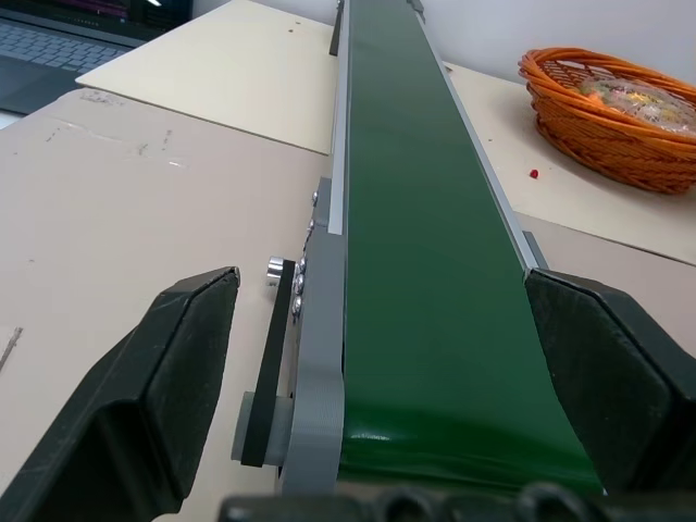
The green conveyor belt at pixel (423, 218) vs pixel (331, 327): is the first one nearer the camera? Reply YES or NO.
NO

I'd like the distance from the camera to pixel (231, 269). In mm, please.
Somewhere near 102 millimetres.

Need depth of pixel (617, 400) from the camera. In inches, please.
2.8 inches, roughly.

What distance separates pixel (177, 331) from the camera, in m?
Somewhere near 0.069 metres.

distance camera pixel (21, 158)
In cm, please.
I'd estimate 26.1 centimetres.

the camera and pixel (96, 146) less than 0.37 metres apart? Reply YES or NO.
YES

